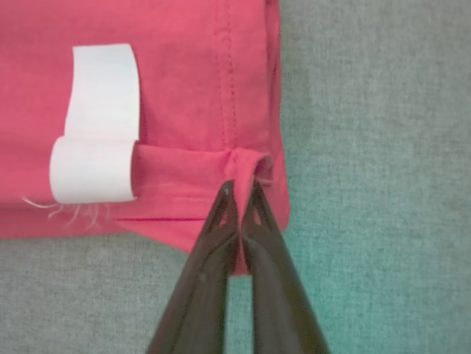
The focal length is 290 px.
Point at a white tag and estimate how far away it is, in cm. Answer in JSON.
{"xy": [90, 157], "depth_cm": 9.5}
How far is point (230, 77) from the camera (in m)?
0.100
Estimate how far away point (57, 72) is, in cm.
11.1
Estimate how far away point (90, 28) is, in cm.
10.7
